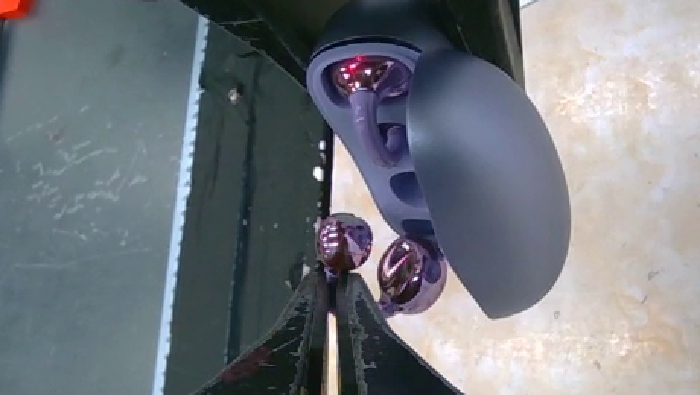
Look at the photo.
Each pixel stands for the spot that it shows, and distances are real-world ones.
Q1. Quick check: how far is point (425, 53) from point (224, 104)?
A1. 37.9 centimetres

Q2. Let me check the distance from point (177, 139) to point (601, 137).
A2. 30.5 centimetres

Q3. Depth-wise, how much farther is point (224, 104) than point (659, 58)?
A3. 15.9 centimetres

